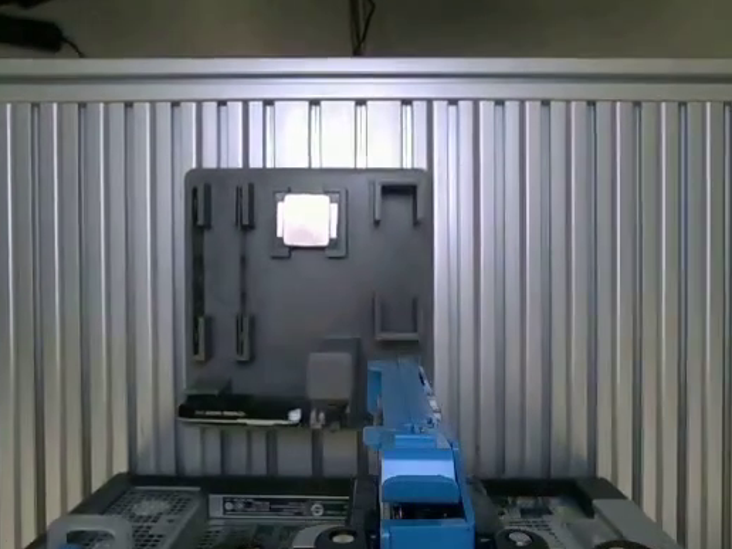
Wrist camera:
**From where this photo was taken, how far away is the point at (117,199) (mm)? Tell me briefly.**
Estimated at 475 millimetres.

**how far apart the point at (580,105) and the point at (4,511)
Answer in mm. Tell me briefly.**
I'd say 606 millimetres.

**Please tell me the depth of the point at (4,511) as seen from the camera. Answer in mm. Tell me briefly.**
Around 477 millimetres.

